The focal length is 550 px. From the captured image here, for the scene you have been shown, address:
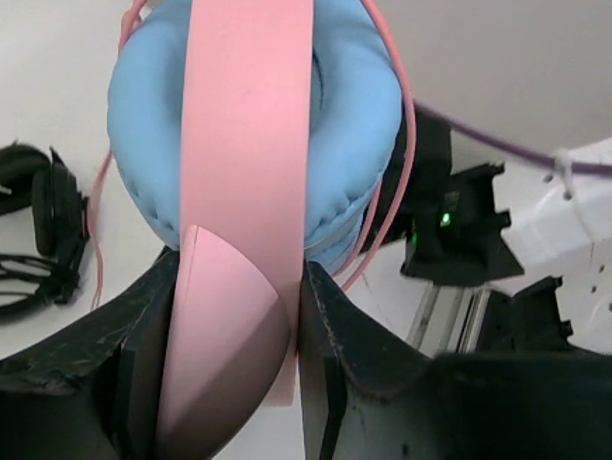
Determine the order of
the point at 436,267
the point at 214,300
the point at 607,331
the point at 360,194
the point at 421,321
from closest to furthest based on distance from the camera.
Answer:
1. the point at 214,300
2. the point at 360,194
3. the point at 436,267
4. the point at 607,331
5. the point at 421,321

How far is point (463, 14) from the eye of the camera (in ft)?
2.179

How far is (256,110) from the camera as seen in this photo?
0.405 ft

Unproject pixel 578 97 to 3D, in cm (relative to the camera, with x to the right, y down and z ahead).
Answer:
(32.8, -16.0, 68.1)

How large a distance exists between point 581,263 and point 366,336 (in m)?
0.475

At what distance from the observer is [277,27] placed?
126mm

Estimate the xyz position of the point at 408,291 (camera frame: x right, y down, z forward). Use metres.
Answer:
(0.119, 0.072, 0.659)

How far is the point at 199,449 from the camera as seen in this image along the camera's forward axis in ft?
0.379

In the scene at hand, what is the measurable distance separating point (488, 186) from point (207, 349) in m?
0.325

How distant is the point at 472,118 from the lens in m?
0.764

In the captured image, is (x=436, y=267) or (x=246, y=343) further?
(x=436, y=267)

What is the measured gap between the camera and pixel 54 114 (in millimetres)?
644

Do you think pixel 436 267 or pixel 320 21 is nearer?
pixel 320 21

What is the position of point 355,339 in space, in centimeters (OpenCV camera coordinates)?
(0.8, 1.7, 9.0)

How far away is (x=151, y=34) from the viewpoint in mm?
141

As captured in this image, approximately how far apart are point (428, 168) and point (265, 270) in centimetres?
24.9

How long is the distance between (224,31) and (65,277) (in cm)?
44.2

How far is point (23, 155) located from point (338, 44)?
1.551ft

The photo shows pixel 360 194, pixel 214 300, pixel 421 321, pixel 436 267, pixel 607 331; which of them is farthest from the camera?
pixel 421 321

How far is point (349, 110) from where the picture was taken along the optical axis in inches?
5.50

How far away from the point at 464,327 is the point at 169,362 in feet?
1.979

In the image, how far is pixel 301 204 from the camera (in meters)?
0.125
